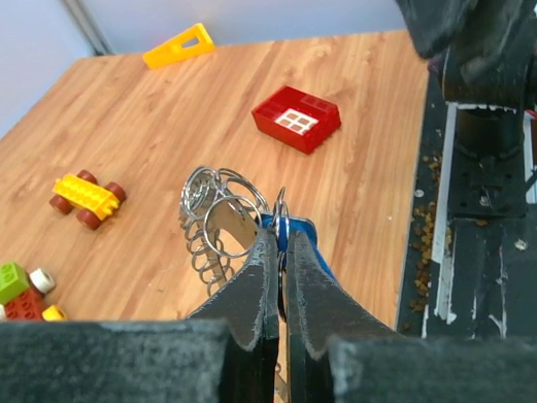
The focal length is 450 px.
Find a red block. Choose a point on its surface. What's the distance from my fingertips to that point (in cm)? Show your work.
Where the fingertips would meet: at (284, 240), depth ≈ 14.9 cm
Red block: at (297, 116), depth ≈ 56.6 cm
Forward = object depth − fingertip depth = 56.6 − 14.9 = 41.7 cm
Right of the fingertips ≈ 1.3 cm
Down from the fingertips ≈ -10.7 cm
Distance = √(forward² + right² + down²) = √(41.7² + 1.3² + (-10.7)²) = 43.1 cm
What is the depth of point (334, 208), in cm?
47.9
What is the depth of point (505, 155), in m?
0.450
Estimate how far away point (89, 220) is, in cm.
53.8
